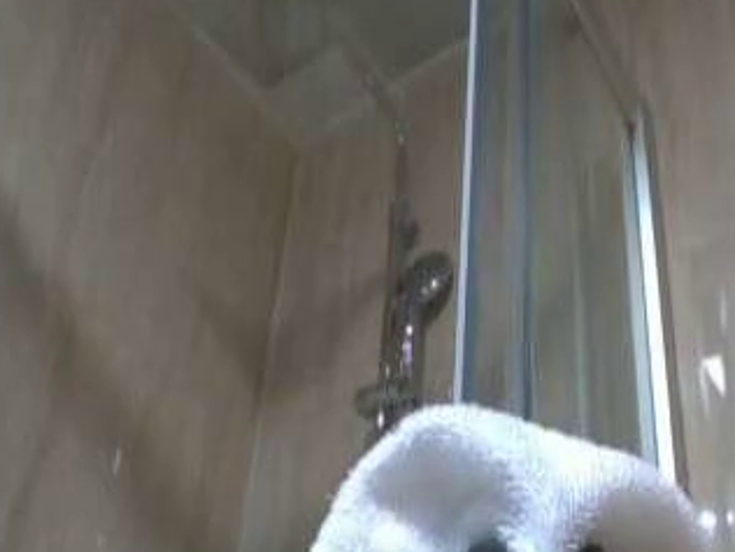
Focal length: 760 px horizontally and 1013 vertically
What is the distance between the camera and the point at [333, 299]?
1568 mm.
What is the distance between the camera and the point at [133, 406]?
1385 mm.
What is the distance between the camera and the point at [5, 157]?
1326 mm.
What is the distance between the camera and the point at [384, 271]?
1499 mm.
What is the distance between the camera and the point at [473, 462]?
212 mm.
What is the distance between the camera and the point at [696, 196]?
1116 mm.
